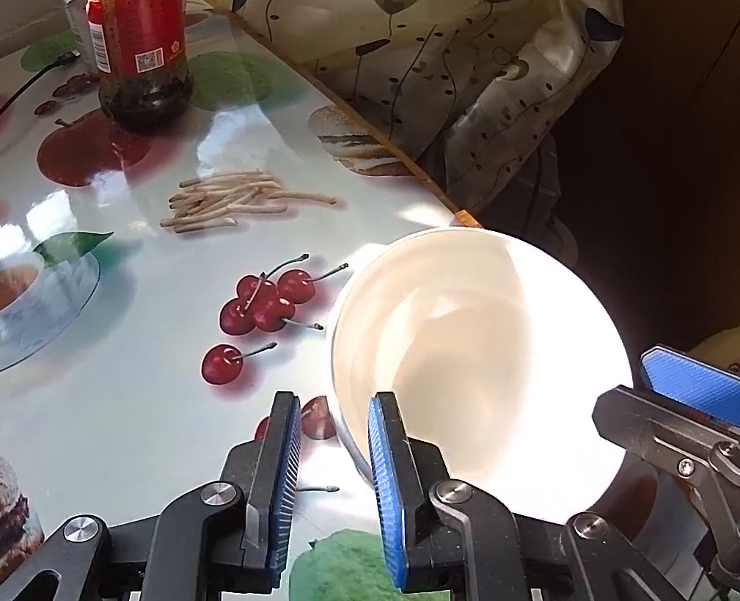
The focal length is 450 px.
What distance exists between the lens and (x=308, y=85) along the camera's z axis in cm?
30.1

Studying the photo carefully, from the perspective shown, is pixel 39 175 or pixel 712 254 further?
pixel 712 254

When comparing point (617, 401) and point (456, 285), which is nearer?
point (617, 401)

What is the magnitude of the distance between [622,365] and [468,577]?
0.366 feet

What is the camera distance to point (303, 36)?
1.245 feet

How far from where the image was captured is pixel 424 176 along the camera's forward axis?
268 mm

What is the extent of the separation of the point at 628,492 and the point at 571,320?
0.107 meters

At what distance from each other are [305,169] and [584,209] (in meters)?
0.753

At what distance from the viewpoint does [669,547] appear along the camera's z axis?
0.172 metres

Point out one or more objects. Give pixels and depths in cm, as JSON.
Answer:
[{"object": "white bowl", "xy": [480, 358], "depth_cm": 17.1}, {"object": "fruit-print desk", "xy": [77, 387], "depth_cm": 16.3}]

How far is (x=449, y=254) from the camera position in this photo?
0.528 ft

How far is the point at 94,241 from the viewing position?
0.201 metres

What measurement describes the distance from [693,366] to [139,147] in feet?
1.020

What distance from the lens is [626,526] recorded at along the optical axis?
0.576 feet

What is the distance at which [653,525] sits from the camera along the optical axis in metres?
0.177

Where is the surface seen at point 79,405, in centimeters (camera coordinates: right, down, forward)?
(-12.2, 4.6, 15.9)

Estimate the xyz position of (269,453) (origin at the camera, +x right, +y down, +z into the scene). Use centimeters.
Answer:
(-2.1, 3.3, 9.2)

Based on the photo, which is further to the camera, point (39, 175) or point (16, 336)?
point (39, 175)
